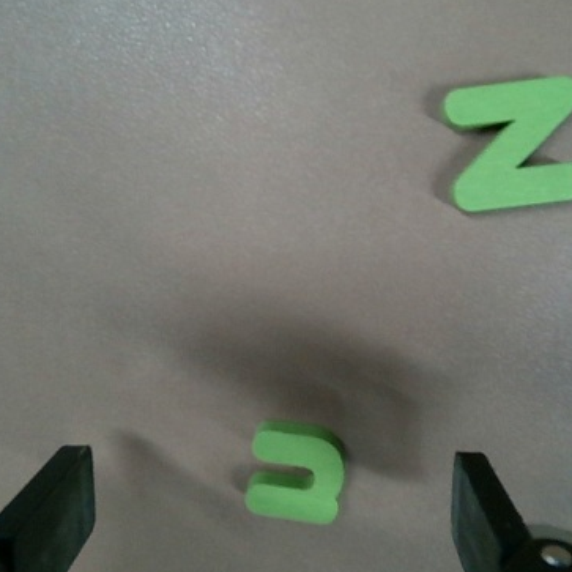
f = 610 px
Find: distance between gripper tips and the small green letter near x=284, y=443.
The fingertips are 1.4 cm from the small green letter near x=284, y=443.
